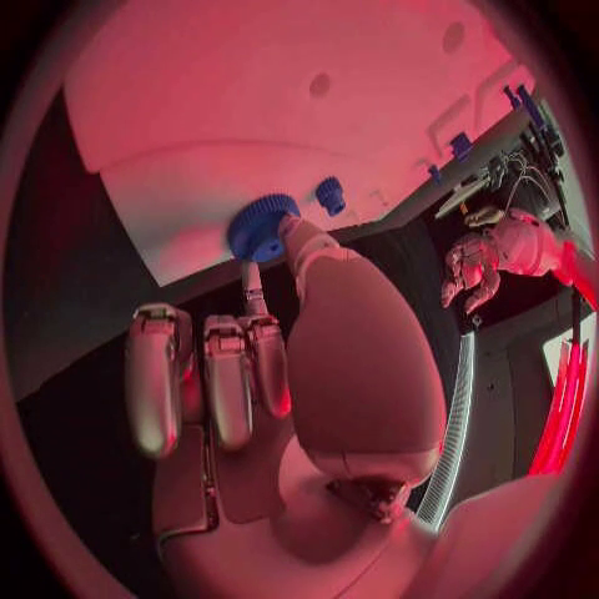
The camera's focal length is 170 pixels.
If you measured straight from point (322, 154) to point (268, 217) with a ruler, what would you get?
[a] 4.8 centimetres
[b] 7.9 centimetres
a

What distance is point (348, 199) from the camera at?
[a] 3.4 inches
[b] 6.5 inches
b

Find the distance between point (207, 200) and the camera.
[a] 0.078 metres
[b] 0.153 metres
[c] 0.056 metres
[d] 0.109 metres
a

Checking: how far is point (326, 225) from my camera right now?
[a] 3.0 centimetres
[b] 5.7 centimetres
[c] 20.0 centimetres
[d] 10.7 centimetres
c

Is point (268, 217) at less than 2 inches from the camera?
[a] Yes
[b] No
b

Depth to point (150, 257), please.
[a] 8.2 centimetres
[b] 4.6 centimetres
a

